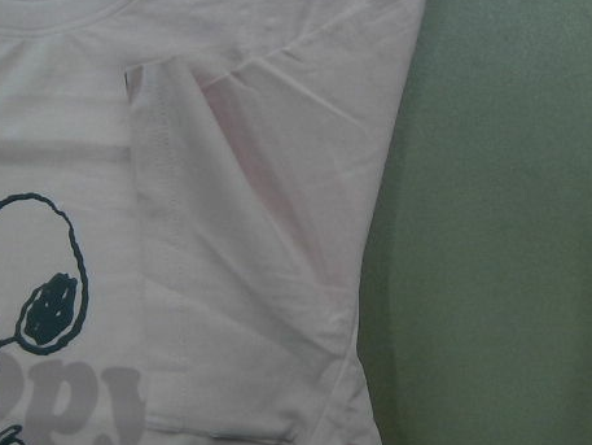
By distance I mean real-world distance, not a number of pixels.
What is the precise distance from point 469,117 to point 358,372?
5.09 inches

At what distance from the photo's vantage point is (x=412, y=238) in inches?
10.98

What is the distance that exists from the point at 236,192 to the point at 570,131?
161 mm

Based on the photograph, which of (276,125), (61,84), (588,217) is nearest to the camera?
(588,217)

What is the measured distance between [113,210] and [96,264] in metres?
0.03

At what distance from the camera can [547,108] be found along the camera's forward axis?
271 millimetres

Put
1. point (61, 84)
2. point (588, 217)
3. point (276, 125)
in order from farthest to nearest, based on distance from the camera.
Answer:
point (61, 84) → point (276, 125) → point (588, 217)

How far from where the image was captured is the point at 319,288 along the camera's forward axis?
282mm

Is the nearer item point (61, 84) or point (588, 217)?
point (588, 217)

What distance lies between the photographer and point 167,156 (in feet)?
0.99

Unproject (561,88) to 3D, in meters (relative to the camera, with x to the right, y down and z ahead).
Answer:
(0.124, -0.062, 0.270)

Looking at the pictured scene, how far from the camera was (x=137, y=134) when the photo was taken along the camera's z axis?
0.31 metres

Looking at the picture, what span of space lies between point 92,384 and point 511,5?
27.2cm

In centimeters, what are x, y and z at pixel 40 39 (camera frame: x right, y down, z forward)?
(-13.6, -9.8, 32.3)

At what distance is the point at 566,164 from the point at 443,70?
0.237 feet

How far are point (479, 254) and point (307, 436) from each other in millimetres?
113

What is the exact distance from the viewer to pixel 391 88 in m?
0.28

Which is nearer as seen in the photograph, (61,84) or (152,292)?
(152,292)

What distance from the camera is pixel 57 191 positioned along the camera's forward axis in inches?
12.38

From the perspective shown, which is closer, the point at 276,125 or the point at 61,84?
the point at 276,125

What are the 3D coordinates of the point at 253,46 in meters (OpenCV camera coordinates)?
(-0.022, -0.089, 0.301)

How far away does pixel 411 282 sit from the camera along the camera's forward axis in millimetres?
277

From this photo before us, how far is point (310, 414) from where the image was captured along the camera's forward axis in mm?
275
